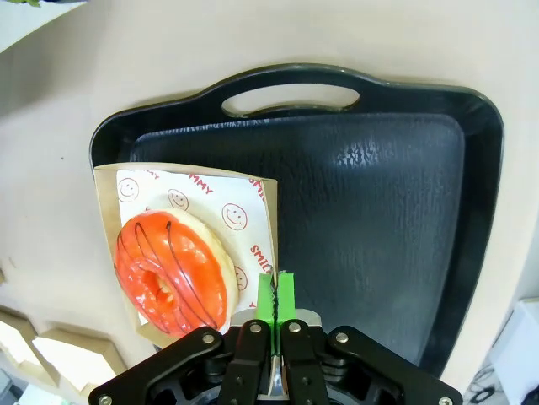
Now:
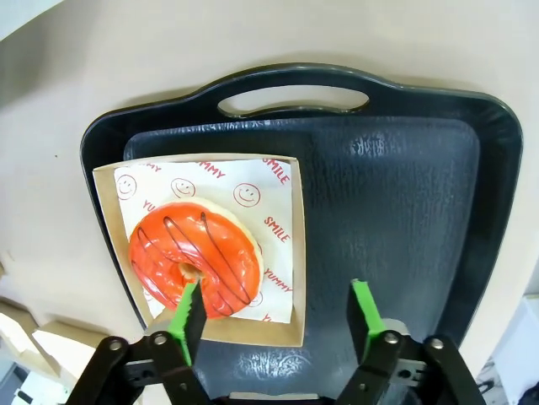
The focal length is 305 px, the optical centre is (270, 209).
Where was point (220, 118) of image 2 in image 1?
[223, 118]
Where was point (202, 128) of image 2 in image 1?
[206, 128]
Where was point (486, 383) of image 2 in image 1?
[487, 389]
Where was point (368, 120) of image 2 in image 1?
[359, 117]
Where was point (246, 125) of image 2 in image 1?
[247, 124]
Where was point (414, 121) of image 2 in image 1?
[402, 117]
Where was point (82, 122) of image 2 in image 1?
[90, 125]
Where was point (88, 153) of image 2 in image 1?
[97, 151]
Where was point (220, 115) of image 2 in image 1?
[223, 115]
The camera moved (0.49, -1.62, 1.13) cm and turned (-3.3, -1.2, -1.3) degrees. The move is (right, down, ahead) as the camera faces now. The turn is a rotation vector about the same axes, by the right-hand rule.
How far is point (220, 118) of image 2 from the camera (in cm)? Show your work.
Same point in image 1: (223, 118)
Lens distortion: small
With the camera's turn undone = (223, 118) rotated by (3.3, 1.2, 1.3) degrees = (231, 98)
Disparity in y = 98 - 118 = -20 px
Pixels from centre = 98 - 209 = -111 px
Depth = (focal length * move down - pixels from centre * move ahead) / disparity = (305 * (-1.62) - (-111) * 1.13) / (-20) = (-494.1 - (-125.43)) / (-20) = -368.67 / (-20) = 18.4 cm
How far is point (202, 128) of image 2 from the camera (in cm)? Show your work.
Same point in image 1: (206, 128)
Lens distortion: small
With the camera's turn undone = (206, 128) rotated by (3.3, 1.2, 1.3) degrees = (214, 108)
Disparity in y = 108 - 128 = -20 px
Pixels from centre = 108 - 209 = -101 px
Depth = (focal length * move down - pixels from centre * move ahead) / disparity = (305 * (-1.62) - (-101) * 1.13) / (-20) = (-494.1 - (-114.13)) / (-20) = -379.97 / (-20) = 19.0 cm
